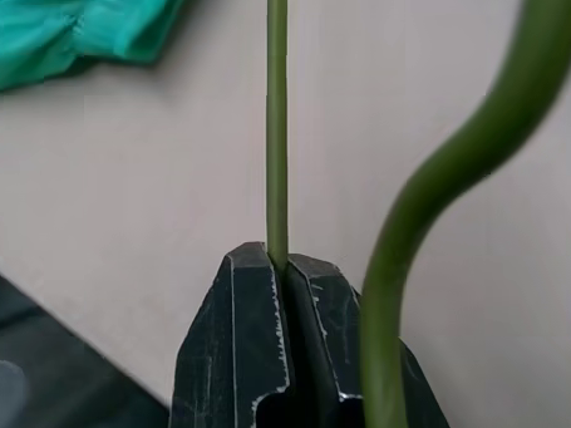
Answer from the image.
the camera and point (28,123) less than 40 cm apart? yes
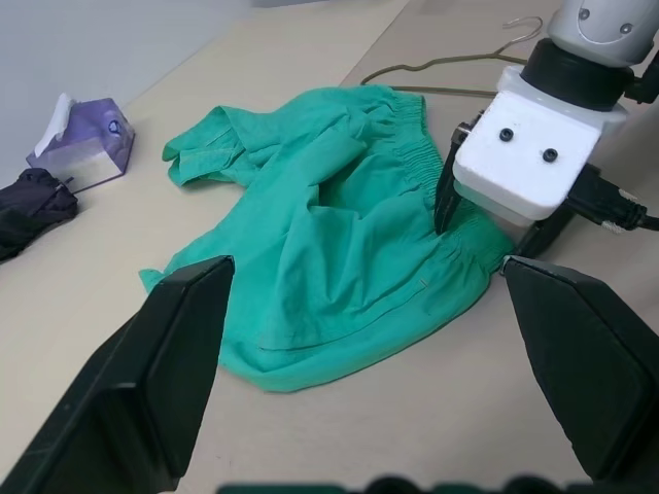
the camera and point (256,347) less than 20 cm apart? no
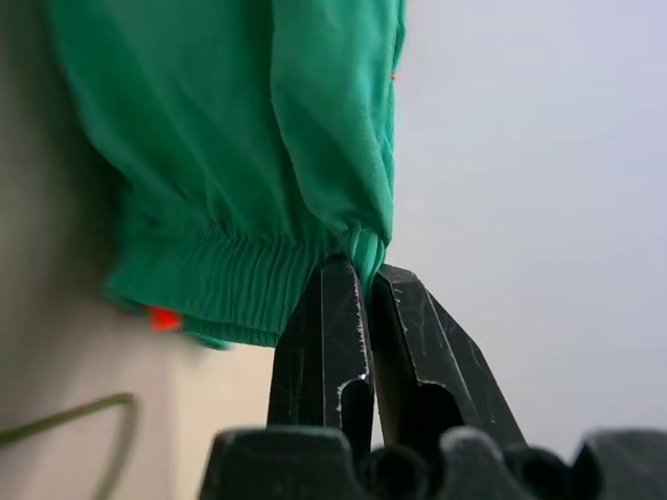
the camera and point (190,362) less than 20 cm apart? no
